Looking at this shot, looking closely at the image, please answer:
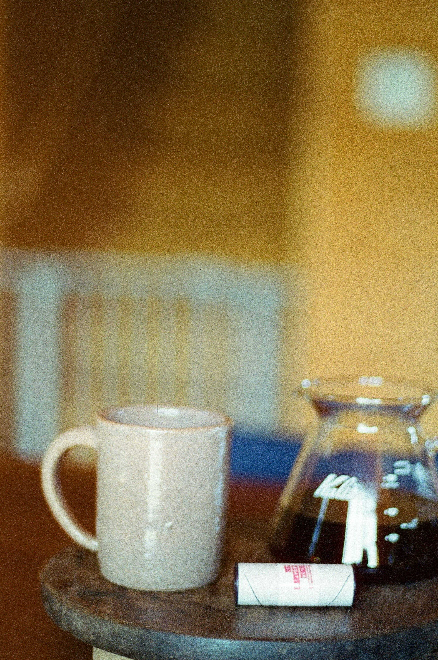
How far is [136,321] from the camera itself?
12.4 feet

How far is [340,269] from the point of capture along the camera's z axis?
3257 mm

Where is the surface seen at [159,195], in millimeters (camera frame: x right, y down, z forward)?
(-290, -653, 4065)

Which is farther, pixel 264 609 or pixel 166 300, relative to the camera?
pixel 166 300

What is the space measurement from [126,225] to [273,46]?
1.13m

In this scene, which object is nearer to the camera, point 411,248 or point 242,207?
point 411,248

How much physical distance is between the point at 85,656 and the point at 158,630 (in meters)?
0.10

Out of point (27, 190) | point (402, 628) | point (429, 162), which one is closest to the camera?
point (402, 628)

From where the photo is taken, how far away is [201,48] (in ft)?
13.4

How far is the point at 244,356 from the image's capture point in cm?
367

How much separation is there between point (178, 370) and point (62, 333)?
0.62 m

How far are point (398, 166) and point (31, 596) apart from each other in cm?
275

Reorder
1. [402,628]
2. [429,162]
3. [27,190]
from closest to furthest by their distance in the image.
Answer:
[402,628] → [429,162] → [27,190]

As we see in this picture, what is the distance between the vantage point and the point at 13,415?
3366mm

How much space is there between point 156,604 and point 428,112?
292 cm

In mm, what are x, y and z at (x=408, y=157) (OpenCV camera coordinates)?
(728, -664, 3207)

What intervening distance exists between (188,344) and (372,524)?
3225 mm

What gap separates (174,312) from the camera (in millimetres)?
3834

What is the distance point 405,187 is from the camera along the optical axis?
321 cm

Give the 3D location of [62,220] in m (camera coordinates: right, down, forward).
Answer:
(-0.77, -0.54, 4.14)

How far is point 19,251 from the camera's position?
12.9 ft

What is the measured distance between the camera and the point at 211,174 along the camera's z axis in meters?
4.05

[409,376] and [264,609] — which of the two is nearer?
[264,609]
